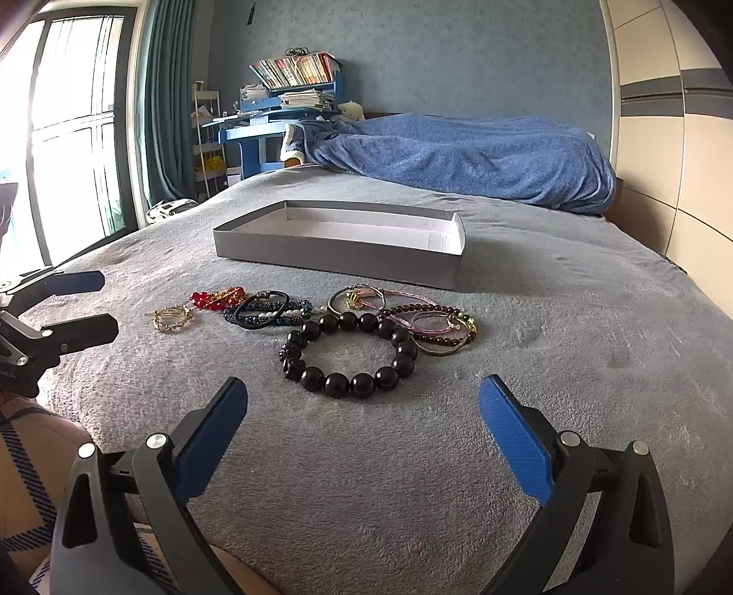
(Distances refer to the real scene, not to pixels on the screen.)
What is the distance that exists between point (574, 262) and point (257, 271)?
0.463 metres

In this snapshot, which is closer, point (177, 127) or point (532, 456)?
point (532, 456)

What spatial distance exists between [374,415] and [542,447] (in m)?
0.098

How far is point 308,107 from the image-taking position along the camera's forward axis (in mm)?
1239

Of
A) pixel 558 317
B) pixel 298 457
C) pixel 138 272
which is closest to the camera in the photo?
pixel 298 457

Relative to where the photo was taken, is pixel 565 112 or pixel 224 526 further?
pixel 565 112

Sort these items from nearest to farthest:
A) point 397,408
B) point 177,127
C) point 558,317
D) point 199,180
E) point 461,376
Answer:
point 397,408 < point 461,376 < point 558,317 < point 177,127 < point 199,180

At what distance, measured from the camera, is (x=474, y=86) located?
1.383 m

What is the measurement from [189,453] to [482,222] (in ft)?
1.972

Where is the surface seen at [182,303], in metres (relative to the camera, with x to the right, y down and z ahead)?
(-0.178, 0.006, 0.239)

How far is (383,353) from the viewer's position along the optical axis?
19.3cm

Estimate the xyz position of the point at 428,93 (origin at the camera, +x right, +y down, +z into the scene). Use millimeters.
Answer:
(409, -1316, 1491)

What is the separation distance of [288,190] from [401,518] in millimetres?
807

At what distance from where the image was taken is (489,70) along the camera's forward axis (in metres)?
1.289

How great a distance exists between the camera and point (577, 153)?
0.764m

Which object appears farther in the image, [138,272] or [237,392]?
[138,272]

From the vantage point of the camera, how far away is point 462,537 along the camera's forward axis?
8.4cm

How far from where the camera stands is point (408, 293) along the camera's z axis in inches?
10.35

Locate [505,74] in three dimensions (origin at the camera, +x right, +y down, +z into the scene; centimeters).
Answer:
(89.8, -142.9, 127.2)

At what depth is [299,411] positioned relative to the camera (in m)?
0.146

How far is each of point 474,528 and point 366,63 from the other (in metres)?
2.172

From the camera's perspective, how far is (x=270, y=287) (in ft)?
0.891

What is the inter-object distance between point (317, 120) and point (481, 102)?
106.5 cm
